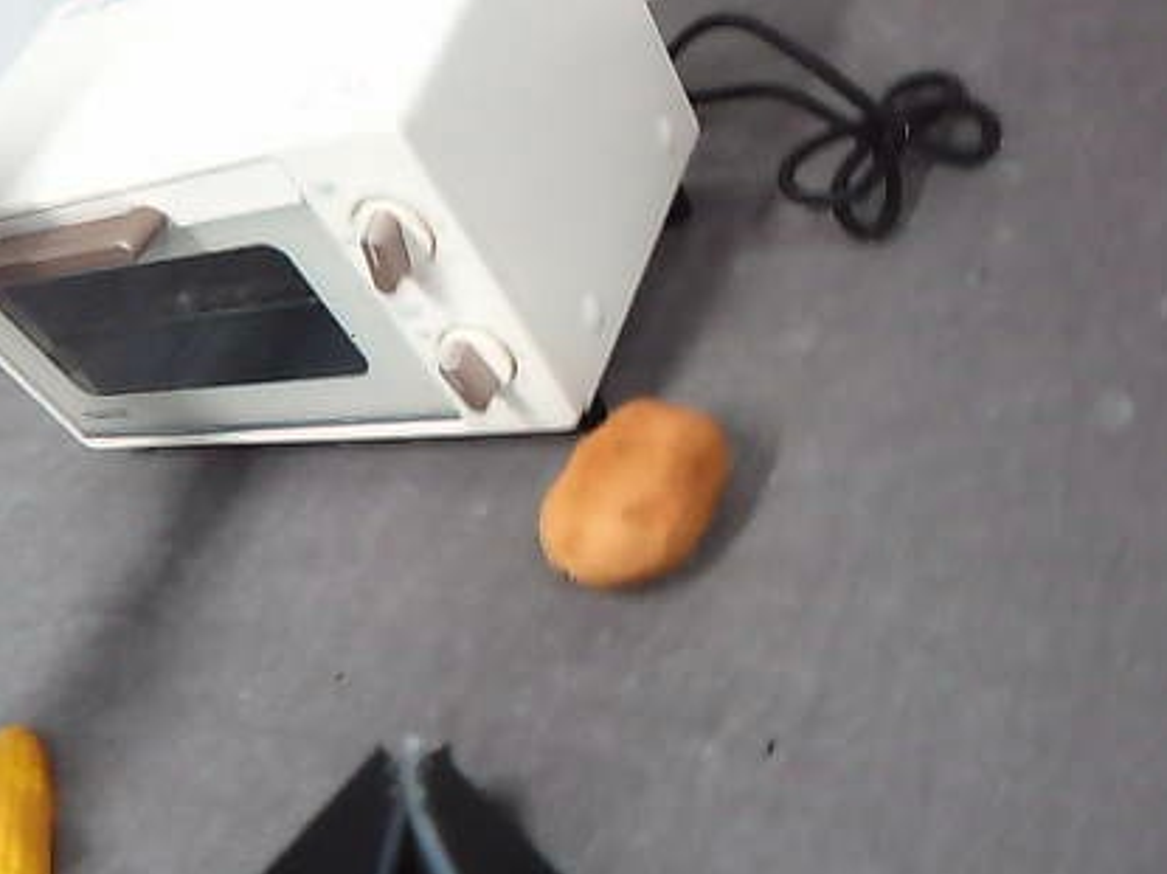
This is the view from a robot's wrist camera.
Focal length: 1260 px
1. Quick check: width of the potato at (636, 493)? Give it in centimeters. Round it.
6 centimeters.
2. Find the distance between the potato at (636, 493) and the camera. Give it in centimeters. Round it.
51 centimeters.
